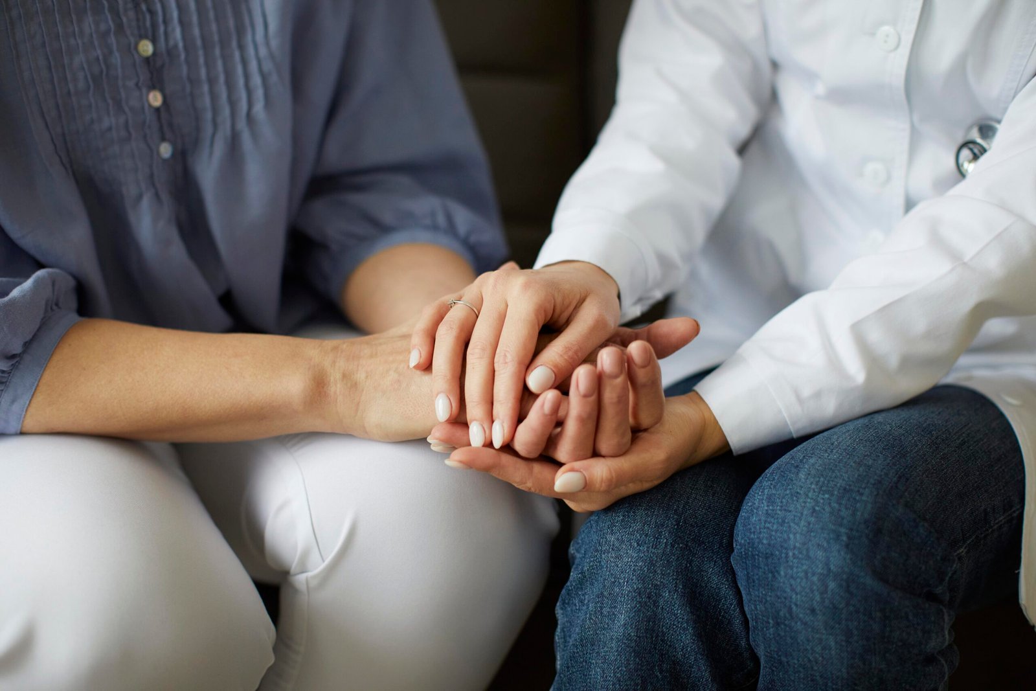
i need the depth for the blouse cuff located at <386, 243>
A. 89 cm
B. 61 cm
C. 128 cm
B.
Work out how far the point at <422, 48> is from the camera's viewpoint.
A. 33 cm
B. 63 cm
B.
Can you tell how far the point at <180, 75> is from the camera?
A. 105 cm
B. 206 cm
C. 403 cm
D. 54 cm
D.
does the point at <954, 208> exceed 100 cm in distance from the camera
A. No
B. Yes
A.
Depth to the point at <90, 174>, please.
A. 53 cm
B. 24 cm
C. 11 cm
D. 5 cm
A.
I'm wondering how far the blouse cuff located at <386, 243> is from the point at <180, 75>.
A. 48 cm
B. 26 cm
C. 87 cm
D. 14 cm
D.
